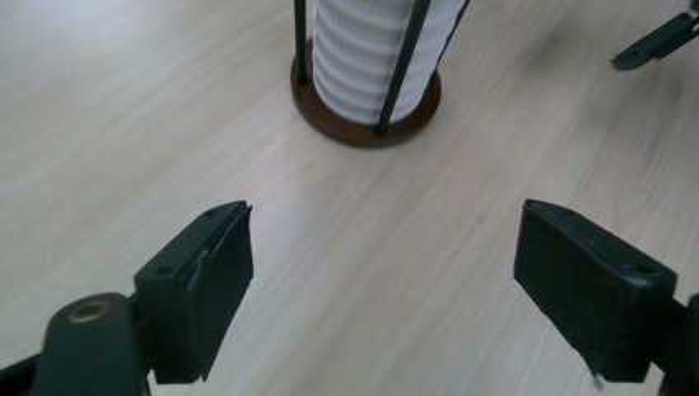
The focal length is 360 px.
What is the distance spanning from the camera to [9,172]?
0.204 meters

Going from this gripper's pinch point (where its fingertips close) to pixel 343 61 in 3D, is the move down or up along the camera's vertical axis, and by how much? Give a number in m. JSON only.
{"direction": "up", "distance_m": 0.081}

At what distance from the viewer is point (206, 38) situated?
261mm

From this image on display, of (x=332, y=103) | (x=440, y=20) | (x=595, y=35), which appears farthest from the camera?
(x=595, y=35)

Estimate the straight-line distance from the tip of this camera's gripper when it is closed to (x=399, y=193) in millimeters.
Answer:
120

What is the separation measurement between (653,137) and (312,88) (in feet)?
0.892

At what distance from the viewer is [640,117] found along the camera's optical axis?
29.0cm

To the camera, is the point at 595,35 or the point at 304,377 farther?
the point at 595,35

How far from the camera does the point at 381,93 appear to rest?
207 mm

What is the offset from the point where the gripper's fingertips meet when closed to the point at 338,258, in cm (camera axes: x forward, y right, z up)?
(9.5, -1.6, -2.7)

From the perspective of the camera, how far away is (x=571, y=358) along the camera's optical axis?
202 mm

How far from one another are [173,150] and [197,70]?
0.216 ft

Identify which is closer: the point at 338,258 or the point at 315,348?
the point at 315,348

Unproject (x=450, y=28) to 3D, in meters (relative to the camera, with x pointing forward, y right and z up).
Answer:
(0.191, 0.054, 0.091)

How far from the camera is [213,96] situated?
0.794ft

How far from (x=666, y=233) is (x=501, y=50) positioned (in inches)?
7.21

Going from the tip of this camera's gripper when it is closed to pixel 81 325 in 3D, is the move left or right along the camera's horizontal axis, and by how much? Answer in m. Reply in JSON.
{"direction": "left", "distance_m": 0.055}

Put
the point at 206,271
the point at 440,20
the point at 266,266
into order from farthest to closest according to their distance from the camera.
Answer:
the point at 266,266 > the point at 440,20 > the point at 206,271

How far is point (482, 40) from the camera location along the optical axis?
302 mm

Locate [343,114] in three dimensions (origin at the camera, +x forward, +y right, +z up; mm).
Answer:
(233, -4, 54)

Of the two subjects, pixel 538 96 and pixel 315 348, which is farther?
pixel 538 96

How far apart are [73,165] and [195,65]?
101mm

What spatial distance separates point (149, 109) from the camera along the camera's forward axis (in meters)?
0.232

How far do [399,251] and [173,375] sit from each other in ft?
0.521

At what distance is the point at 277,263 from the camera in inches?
7.99

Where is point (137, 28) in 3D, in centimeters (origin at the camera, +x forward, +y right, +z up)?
(25.7, -15.4, 12.3)

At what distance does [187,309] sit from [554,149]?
274mm
